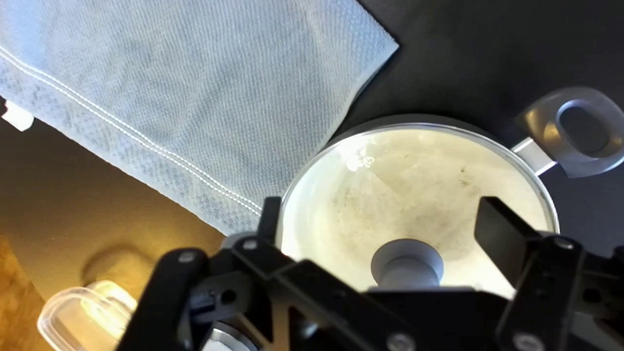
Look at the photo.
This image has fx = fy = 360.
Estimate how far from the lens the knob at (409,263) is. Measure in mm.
311 millimetres.
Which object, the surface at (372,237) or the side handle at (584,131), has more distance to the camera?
The surface at (372,237).
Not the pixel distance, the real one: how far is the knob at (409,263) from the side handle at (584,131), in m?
0.176 metres.
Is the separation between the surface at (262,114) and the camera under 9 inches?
No.
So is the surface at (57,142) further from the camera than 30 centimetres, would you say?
Yes.
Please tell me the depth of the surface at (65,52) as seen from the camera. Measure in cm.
42.1 centimetres.
